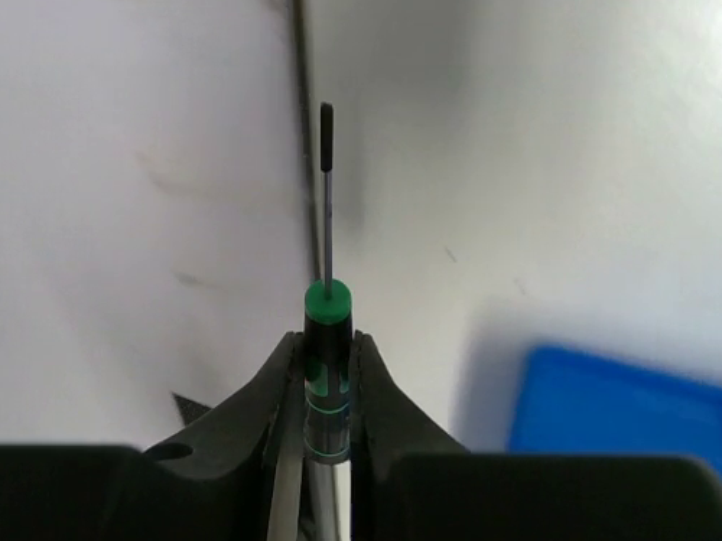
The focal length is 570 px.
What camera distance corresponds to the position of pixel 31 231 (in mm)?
375

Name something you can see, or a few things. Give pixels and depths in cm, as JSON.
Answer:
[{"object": "thin dark screwdriver", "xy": [328, 305], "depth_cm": 12.6}]

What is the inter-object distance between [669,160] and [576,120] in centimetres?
3.7

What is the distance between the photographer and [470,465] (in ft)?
0.108

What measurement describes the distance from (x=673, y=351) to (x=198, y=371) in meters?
0.298

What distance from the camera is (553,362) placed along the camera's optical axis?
26.7 cm

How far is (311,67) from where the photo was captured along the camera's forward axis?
24.1 centimetres

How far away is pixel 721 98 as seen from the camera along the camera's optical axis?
0.636ft

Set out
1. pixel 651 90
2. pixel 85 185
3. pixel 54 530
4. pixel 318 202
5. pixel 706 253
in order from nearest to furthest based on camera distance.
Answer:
1. pixel 54 530
2. pixel 651 90
3. pixel 706 253
4. pixel 318 202
5. pixel 85 185

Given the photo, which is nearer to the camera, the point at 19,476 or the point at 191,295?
the point at 19,476

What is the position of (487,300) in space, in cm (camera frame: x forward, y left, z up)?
(27.7, -6.2, -1.5)

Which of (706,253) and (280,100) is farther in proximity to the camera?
(280,100)

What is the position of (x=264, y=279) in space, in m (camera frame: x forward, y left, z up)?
(0.322, 0.055, -0.005)

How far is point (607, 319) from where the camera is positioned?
0.259 metres

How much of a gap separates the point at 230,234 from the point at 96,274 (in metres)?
0.128

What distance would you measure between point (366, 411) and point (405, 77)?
17.1 centimetres

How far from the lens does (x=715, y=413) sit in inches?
9.49

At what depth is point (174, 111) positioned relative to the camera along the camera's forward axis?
10.90 inches
